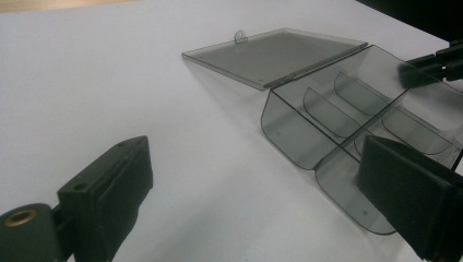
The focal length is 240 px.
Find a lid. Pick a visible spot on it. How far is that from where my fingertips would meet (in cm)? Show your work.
Where the fingertips would meet: at (253, 144), depth: about 11.2 cm
Lid: at (264, 59), depth: about 28.9 cm
Ahead = object depth - fingertip depth = 28.9 - 11.2 = 17.7 cm
Right of the fingertips: about 3.1 cm
Down from the fingertips: about -9.4 cm
Distance = sqrt(ahead^2 + right^2 + down^2) = sqrt(17.7^2 + 3.1^2 + (-9.4)^2) = 20.3 cm
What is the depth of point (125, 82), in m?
0.219
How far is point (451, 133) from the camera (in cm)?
25.1
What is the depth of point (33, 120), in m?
0.174
